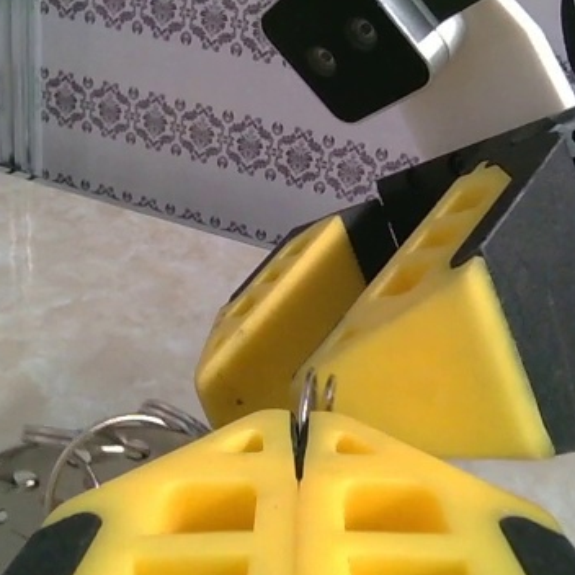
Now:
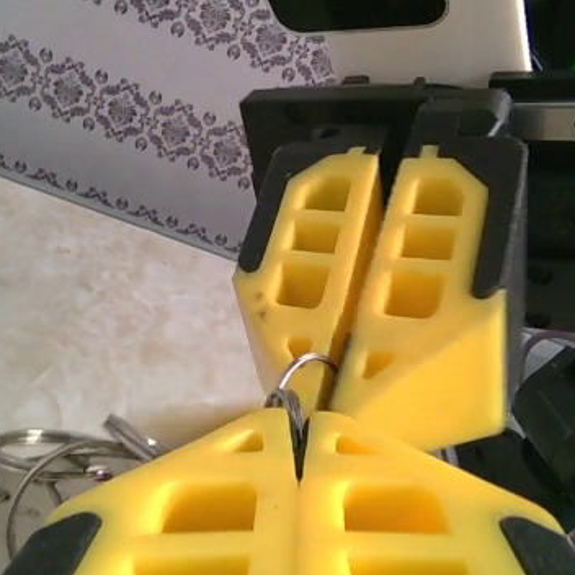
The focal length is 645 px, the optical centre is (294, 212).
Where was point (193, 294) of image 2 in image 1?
hidden
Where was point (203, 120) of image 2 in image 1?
[375, 156]
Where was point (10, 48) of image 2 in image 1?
[198, 114]
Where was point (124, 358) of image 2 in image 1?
hidden
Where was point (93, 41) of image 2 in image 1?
[267, 97]
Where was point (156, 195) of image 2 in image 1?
hidden
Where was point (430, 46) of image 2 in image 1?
moved
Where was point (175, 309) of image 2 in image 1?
hidden
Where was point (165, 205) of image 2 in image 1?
hidden
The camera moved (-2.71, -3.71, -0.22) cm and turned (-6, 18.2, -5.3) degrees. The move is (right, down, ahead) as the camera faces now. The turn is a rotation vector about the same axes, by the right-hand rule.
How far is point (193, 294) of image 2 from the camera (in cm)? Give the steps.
Match in image 1: hidden, so can't triangulate
Depth: about 58.4 cm
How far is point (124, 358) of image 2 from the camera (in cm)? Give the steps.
Match in image 1: hidden, so can't triangulate
Depth: about 48.6 cm
